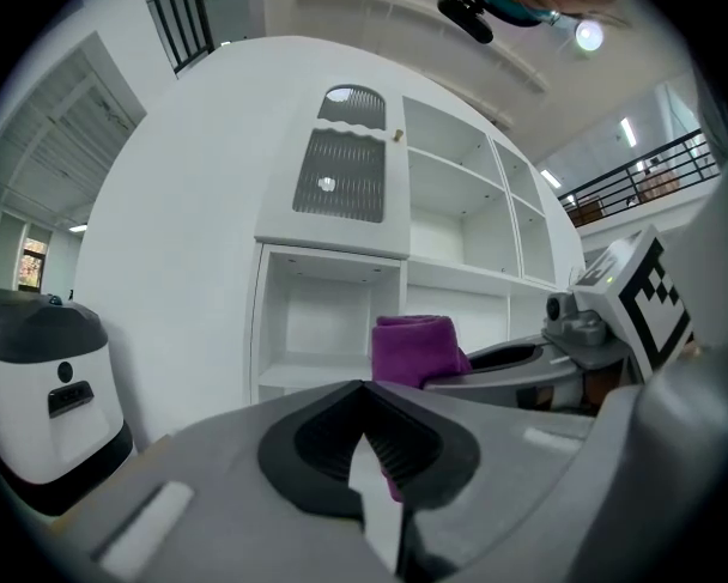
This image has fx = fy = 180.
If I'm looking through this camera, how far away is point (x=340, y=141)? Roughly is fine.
349 millimetres

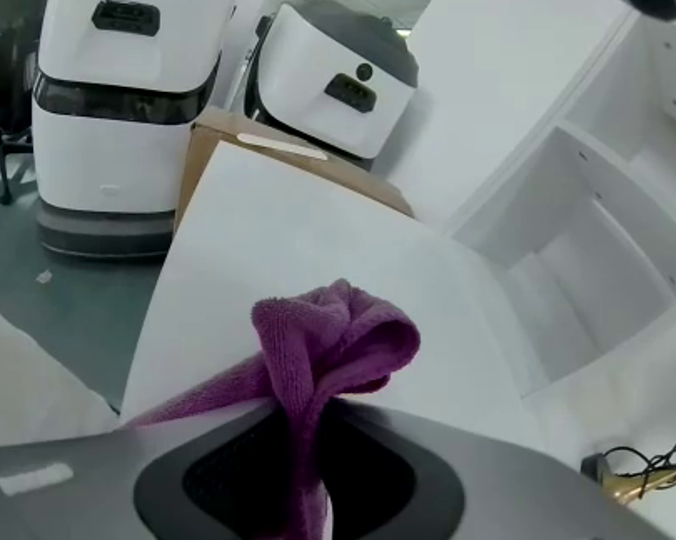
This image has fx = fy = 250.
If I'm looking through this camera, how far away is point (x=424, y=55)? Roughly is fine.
950 millimetres

